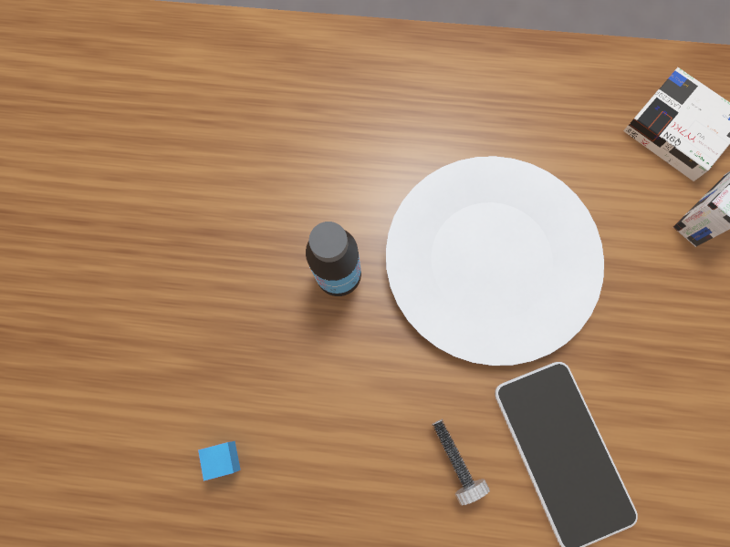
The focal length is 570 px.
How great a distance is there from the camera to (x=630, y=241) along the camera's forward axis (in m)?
0.561

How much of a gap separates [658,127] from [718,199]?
103 millimetres

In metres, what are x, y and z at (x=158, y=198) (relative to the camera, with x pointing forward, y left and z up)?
(0.585, 0.211, 0.077)

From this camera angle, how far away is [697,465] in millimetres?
511

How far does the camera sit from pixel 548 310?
0.538 meters

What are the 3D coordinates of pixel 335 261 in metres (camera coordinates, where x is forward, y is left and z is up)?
(0.458, 0.024, 0.010)

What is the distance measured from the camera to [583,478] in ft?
1.652

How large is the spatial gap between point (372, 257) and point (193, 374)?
0.669 ft

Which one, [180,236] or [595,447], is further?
[180,236]

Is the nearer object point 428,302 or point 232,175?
point 428,302

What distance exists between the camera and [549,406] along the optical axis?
20.42 inches

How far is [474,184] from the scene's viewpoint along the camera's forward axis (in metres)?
0.568

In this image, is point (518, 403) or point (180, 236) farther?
point (180, 236)

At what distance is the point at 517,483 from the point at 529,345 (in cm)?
12.4

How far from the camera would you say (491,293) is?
1.801 feet

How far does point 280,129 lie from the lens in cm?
60.0

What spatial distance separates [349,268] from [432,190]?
0.463ft

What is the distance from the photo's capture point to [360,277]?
1.835 feet

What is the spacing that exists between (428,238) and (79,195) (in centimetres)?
35.9

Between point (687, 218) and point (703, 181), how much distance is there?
6.6 cm

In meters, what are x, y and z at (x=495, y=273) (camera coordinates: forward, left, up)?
(0.553, -0.126, 0.000)
